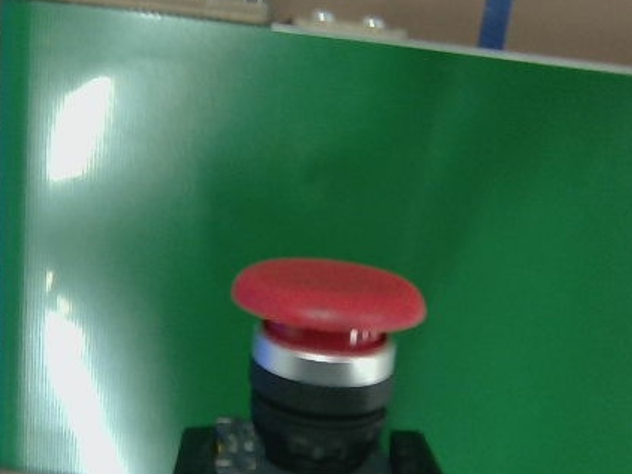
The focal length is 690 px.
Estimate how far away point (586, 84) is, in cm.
20.2
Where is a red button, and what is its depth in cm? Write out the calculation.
Pixel: (327, 294)
Edges: (232, 286), (425, 305)
Size in pixels = √((425 - 232)² + (305 - 286)²) = 194 px
Actual size ≈ 3.8 cm
Distance = focal length × actual size / size in pixels = 690 × 3.8 / 194 = 13.5 cm
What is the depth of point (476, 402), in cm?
22.6
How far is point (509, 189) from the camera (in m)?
0.210
